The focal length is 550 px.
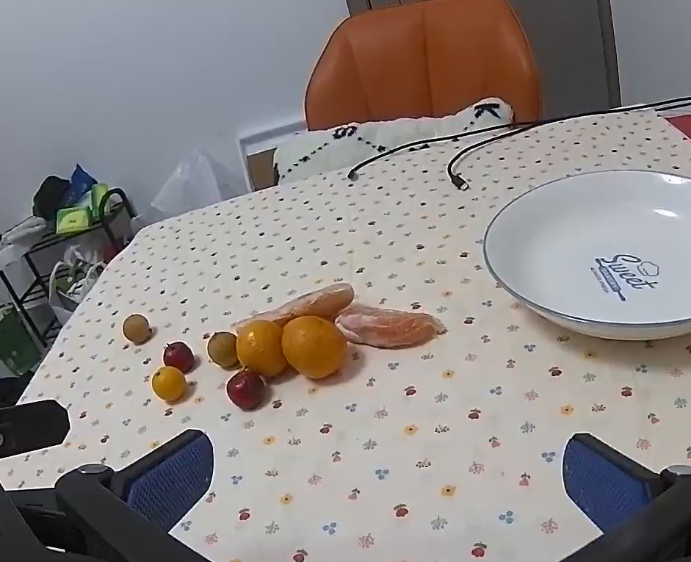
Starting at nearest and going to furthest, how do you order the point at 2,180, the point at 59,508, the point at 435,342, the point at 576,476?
the point at 59,508 → the point at 576,476 → the point at 435,342 → the point at 2,180

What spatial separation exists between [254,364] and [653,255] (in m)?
0.298

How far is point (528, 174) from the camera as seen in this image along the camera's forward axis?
0.536 meters

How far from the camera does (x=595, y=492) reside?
10.7 cm

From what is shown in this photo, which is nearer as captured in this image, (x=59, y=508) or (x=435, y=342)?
(x=59, y=508)

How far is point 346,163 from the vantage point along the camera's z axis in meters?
0.997

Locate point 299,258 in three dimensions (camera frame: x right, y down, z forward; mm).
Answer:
(-44, -22, 521)

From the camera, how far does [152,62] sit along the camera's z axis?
176.1 cm

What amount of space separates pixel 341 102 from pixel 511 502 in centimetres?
94.7

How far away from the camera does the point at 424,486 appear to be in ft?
0.879

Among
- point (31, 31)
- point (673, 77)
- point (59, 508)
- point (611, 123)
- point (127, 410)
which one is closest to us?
point (59, 508)

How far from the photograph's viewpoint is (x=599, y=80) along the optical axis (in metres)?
1.721

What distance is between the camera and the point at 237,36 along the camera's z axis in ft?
5.628

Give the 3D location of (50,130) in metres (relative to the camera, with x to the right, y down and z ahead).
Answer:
(-1.165, -0.596, 1.882)

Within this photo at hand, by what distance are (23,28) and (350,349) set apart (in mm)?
2047

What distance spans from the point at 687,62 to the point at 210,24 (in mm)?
1488

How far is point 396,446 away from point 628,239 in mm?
243

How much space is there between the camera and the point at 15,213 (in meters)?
2.067

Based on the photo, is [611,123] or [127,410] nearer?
[127,410]

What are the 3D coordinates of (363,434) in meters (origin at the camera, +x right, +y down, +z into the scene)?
(0.010, 0.089, 0.313)

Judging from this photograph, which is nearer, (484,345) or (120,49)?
(484,345)

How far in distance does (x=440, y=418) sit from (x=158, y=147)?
1.875 meters

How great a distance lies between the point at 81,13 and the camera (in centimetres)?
165.2
